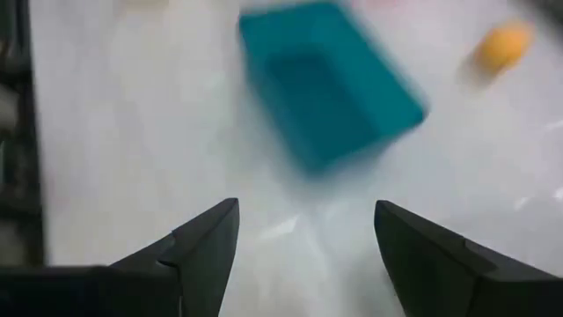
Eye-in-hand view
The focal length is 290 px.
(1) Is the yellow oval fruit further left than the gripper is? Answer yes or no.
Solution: no
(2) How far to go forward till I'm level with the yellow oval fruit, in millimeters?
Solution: approximately 299 mm
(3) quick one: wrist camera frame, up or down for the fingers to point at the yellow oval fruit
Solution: up
